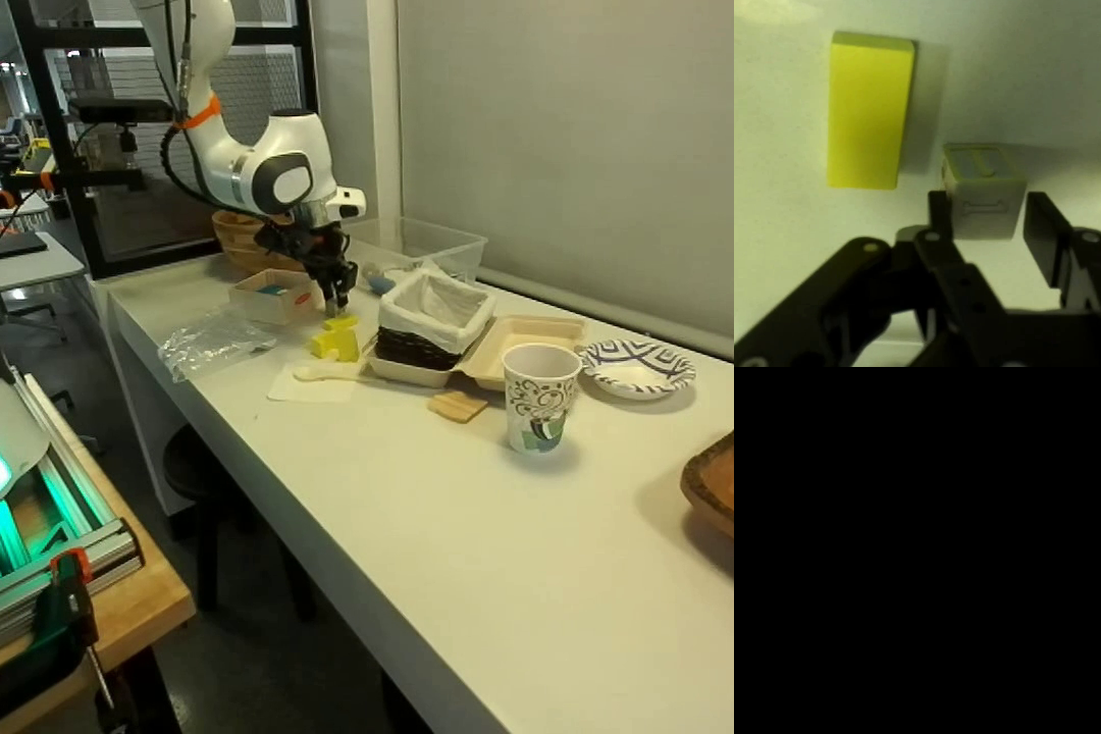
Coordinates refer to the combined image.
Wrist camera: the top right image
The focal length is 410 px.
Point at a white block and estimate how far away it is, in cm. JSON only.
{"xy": [986, 180], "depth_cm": 15.4}
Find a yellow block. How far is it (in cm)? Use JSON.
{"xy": [871, 108], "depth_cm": 15.2}
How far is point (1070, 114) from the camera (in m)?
0.176
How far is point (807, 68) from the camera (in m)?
0.155
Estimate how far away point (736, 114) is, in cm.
16.3
